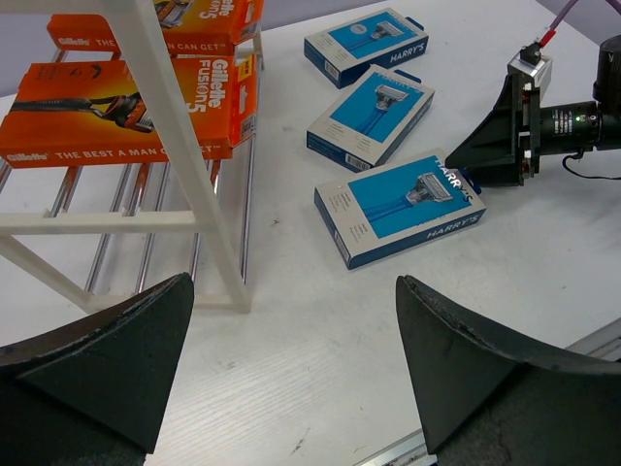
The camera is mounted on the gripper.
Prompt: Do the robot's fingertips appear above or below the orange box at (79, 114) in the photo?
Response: below

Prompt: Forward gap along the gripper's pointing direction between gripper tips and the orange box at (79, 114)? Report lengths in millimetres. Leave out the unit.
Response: 183

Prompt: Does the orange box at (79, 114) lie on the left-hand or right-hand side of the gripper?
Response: left

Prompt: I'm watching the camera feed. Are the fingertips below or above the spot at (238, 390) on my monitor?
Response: above

